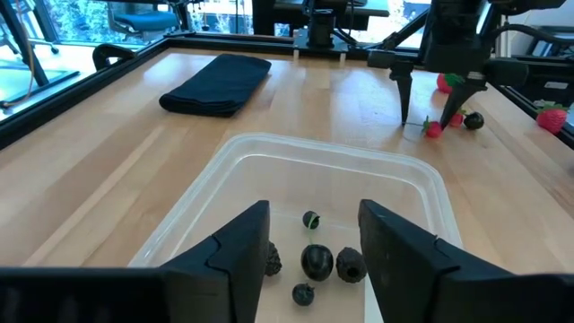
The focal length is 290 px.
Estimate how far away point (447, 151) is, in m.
0.382
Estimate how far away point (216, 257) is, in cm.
6.4
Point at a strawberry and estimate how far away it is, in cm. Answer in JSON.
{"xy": [552, 113], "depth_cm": 44.2}
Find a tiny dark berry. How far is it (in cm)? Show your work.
Location: (273, 265)
Edges: (272, 274), (276, 248)
Span in the image = sqrt((276 - 272)**2 + (274 - 248)**2) = 26 px
Real span ~ 2.0 cm
Distance = focal length * real span / span in the image = 290 * 2.0 / 26 = 22.3 cm
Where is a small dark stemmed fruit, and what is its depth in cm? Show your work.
Location: (352, 267)
Edges: (351, 248), (351, 283)
Span in the image = 283 - 248 = 35 px
Real span ~ 2.5 cm
Distance = focal length * real span / span in the image = 290 * 2.5 / 35 = 20.7 cm
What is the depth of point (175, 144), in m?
0.358
